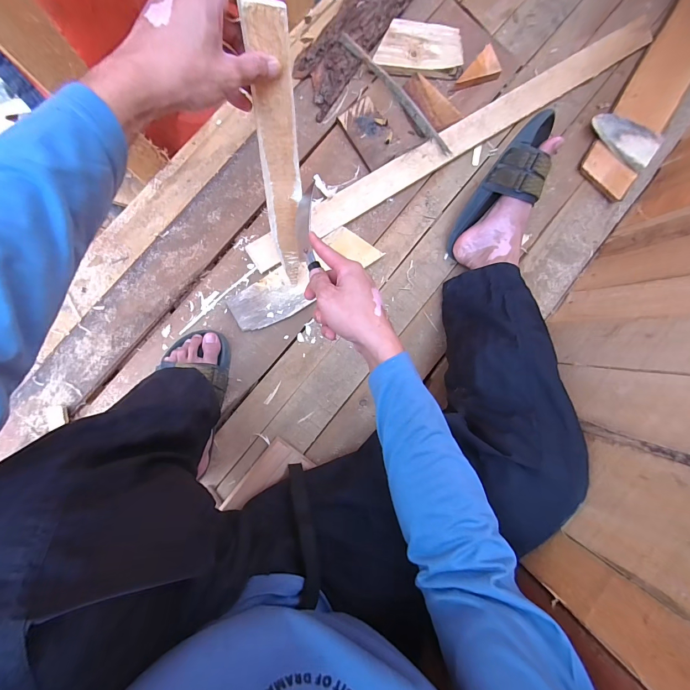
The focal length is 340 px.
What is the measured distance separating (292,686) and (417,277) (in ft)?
1.93

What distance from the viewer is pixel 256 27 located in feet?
0.95

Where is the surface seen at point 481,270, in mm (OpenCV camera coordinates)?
(244, -133, 603)

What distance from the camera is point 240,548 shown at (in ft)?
1.30

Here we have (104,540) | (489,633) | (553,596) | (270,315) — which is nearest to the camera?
(104,540)

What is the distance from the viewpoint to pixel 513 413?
411 millimetres

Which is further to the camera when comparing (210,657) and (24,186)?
(210,657)

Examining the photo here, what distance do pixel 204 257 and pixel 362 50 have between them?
0.47m

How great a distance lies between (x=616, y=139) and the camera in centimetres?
70.1

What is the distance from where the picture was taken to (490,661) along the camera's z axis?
0.816ft

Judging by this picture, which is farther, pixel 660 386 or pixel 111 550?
pixel 660 386

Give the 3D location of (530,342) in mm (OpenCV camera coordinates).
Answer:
(261, -3, 474)

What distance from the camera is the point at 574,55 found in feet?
2.33

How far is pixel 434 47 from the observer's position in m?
0.64

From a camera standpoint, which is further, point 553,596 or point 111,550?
point 553,596

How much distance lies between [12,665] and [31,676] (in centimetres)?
1.1

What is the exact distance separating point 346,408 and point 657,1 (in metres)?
1.17

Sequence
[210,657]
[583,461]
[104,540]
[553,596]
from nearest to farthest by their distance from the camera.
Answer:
[104,540] → [210,657] → [553,596] → [583,461]

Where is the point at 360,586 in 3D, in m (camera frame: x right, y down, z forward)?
(0.018, 0.290, 0.404)

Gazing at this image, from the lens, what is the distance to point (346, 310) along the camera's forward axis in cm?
35.0

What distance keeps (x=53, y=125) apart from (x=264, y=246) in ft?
1.25

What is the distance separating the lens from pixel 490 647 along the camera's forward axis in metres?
0.26

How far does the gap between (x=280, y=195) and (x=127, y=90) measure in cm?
21.4
